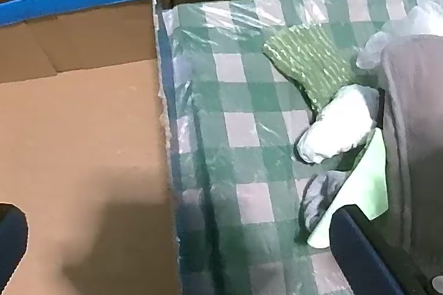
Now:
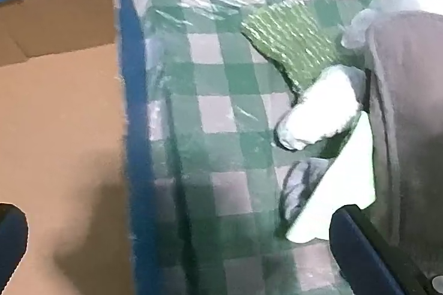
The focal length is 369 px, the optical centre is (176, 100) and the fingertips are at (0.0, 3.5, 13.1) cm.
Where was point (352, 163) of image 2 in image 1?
[367, 175]
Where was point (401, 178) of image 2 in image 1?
[412, 189]
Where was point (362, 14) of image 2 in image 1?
[376, 37]
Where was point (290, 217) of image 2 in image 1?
[310, 225]
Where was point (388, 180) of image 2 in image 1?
[399, 191]
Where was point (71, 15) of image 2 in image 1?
[102, 31]
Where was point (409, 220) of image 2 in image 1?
[418, 228]
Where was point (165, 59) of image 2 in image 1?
[192, 77]
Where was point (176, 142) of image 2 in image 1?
[204, 155]
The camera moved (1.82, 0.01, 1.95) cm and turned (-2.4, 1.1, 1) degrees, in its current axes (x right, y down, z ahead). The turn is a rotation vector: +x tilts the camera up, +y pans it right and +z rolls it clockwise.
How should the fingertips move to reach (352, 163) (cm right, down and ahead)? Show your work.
In image 1: (367, 175)
Lens distortion: too large to triangulate
Depth by eye: about 23.0 cm
Right of the camera: about 12.0 cm
Down from the camera: about 4.3 cm
From the fingertips = (right, down, depth) - fingertips = (12.0, 4.3, 23.0) - (0.0, 3.5, 13.1) = (12.0, 0.8, 9.9) cm
Is that point where the fingertips would close? no
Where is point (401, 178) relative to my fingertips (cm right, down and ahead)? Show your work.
In image 1: (412, 189)
Lens distortion: too large to triangulate
Depth by eye: about 21.3 cm
Right of the camera: about 15.3 cm
Down from the camera: about 5.4 cm
From the fingertips = (right, down, depth) - fingertips = (15.3, 5.4, 21.3) - (0.0, 3.5, 13.1) = (15.3, 1.9, 8.2) cm
Is that point where the fingertips would close? no
